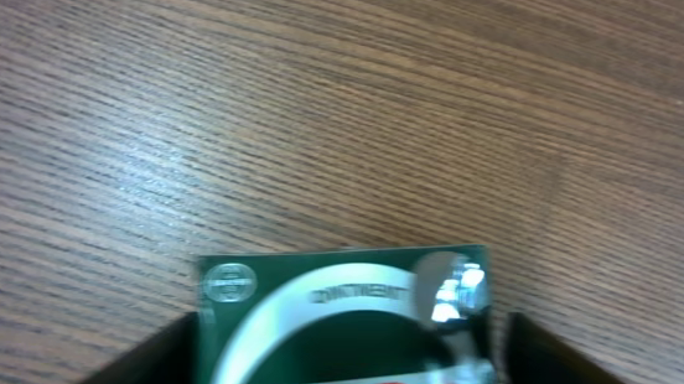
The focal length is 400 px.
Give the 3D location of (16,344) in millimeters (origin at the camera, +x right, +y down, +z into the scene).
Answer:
(-77, 36, 98)

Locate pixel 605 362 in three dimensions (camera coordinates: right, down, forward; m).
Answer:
(0.076, 0.049, 0.113)

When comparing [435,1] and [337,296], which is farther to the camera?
[435,1]

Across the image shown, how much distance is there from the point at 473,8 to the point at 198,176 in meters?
0.100

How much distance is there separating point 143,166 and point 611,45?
5.97 inches

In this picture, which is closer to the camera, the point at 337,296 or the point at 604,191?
the point at 337,296

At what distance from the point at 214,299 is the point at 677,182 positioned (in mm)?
143

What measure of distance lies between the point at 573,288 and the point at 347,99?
0.086m

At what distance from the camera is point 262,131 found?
113mm

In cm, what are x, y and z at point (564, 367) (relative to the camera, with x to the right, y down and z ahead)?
(3.8, 3.0, 6.7)

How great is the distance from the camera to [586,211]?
12.0 centimetres

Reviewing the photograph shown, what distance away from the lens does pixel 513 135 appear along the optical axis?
12.1 cm

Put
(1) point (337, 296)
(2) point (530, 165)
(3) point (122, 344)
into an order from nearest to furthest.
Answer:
1. (1) point (337, 296)
2. (3) point (122, 344)
3. (2) point (530, 165)

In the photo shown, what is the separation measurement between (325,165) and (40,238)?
0.242ft

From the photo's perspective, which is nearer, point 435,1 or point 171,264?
point 171,264

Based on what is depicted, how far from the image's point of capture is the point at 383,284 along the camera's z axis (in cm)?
8.0

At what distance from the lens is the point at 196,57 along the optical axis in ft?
0.377

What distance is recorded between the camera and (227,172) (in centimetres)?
11.0

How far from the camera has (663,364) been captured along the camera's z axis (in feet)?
0.375

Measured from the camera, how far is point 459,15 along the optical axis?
126 millimetres

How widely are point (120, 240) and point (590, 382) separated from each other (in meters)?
0.106

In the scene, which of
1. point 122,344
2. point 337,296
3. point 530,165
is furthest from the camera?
point 530,165

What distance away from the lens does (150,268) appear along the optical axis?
4.10 inches
